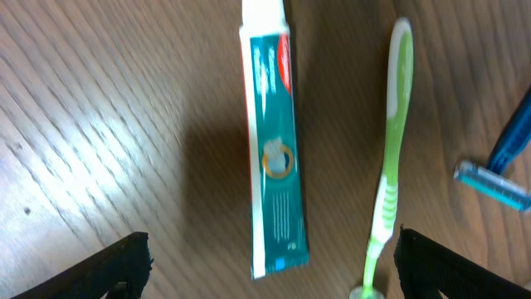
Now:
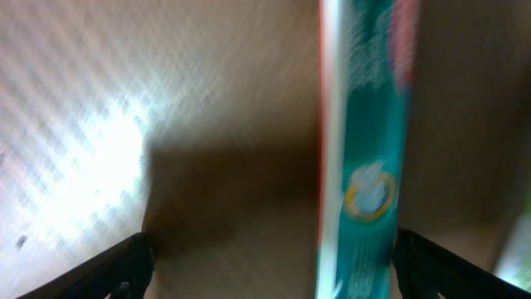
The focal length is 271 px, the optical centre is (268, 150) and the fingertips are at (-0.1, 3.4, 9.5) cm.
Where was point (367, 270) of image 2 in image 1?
[283, 215]
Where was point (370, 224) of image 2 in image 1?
[281, 181]
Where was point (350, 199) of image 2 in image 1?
[265, 164]
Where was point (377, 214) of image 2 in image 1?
[283, 174]
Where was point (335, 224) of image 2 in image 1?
[258, 182]
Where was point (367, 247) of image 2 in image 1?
[280, 198]
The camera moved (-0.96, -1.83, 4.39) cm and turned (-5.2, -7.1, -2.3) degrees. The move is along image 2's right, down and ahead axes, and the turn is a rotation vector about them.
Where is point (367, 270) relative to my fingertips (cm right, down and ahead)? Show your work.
In image 1: (283, 215)
Lens distortion: small
Corrected for the turn = (283, 215) rotated by (5.2, 7.1, 2.3) degrees = (314, 191)
Disparity in y = 191 - 270 = -79 px
Pixels from centre = 191 - 150 = 41 px
Depth = (focal length × move down - pixels from centre × move ahead) / disparity = (271 × (-1.83) - 41 × 4.39) / (-79) = (-495.93 - 179.99) / (-79) = -675.92 / (-79) = 8.6 cm
Right of the camera = (x - centre x) × depth / focal length = (367 - 268) × 8.6 / 271 = 3.1 cm
Down from the camera = (y - centre y) × depth / focal length = (270 - 150) × 8.6 / 271 = 3.8 cm
Offset = (right, down, depth) - fingertips = (3.1, 3.8, 8.6) - (-0.1, 3.4, 9.5) = (3.2, 0.4, -0.9) cm
Between the fingers? maybe
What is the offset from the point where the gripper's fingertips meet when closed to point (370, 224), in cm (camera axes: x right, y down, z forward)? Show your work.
In image 1: (281, 181)
Lens distortion: small
Corrected for the turn = (281, 181) rotated by (5.2, 7.1, 2.3) degrees = (314, 158)
Disparity in y = 158 - 224 = -66 px
Pixels from centre = 158 - 150 = 8 px
Depth = (focal length × move down - pixels from centre × move ahead) / disparity = (271 × (-1.83) - 8 × 4.39) / (-66) = (-495.93 - 35.12) / (-66) = -531.05 / (-66) = 8.0 cm
Right of the camera = (x - centre x) × depth / focal length = (370 - 268) × 8.0 / 271 = 3.0 cm
Down from the camera = (y - centre y) × depth / focal length = (224 - 150) × 8.0 / 271 = 2.2 cm
Offset = (right, down, depth) - fingertips = (3.0, 2.2, 8.0) - (-0.1, 3.4, 9.5) = (3.1, -1.2, -1.5) cm
Between the fingers? maybe
